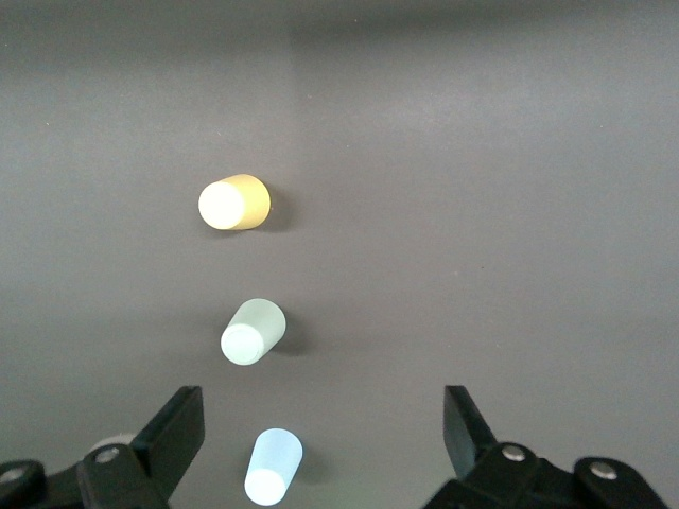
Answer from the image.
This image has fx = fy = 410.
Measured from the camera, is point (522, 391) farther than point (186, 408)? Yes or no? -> yes
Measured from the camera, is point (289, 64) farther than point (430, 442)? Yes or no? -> no
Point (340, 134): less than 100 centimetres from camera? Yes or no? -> yes
